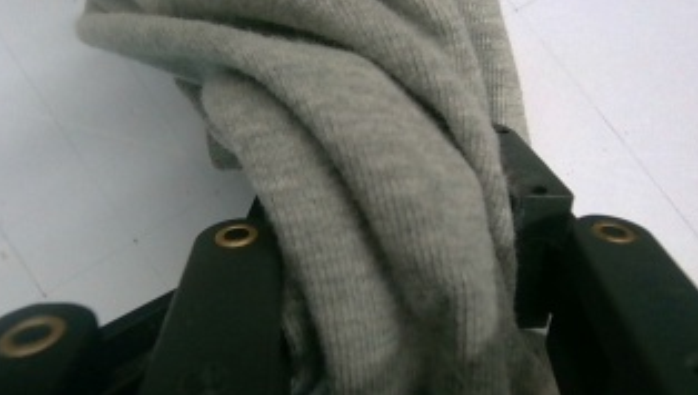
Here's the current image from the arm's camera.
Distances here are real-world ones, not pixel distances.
**Question:** How far is the spot at pixel x=323, y=331 from the spot at pixel x=296, y=80?
**Answer:** It's about 3.8cm.

**Question:** Distance from the spot at pixel x=652, y=87 to the spot at pixel x=396, y=353?
**Answer:** 20.2cm

**Question:** Check: the spot at pixel x=296, y=80 nearer than 15cm to camera? (yes/no)
**Answer:** yes

**Question:** From where this photo was taken, how far away is the spot at pixel x=323, y=331?
**Answer:** The spot at pixel x=323, y=331 sits about 7.2cm away.

